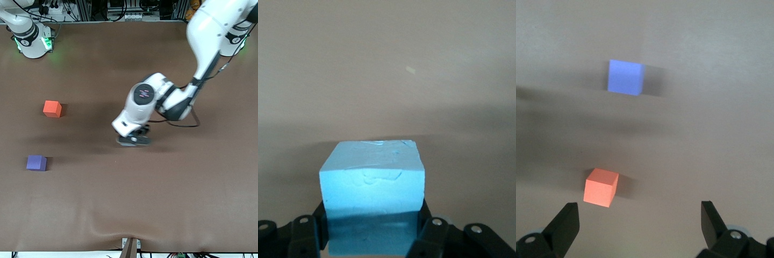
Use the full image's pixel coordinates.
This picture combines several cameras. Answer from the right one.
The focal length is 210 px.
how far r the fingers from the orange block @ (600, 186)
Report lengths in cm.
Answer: 33.5
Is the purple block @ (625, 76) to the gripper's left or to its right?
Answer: left
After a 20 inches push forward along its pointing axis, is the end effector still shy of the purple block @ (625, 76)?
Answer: No.
